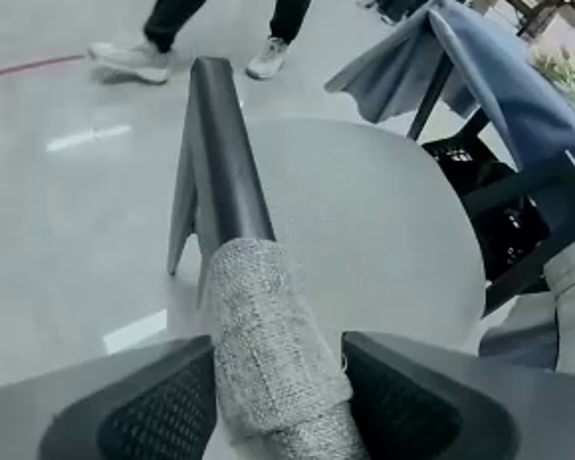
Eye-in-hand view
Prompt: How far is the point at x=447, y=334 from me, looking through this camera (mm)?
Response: 346 mm

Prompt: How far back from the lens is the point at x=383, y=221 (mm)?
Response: 381 mm

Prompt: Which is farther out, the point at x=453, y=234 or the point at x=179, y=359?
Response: the point at x=453, y=234

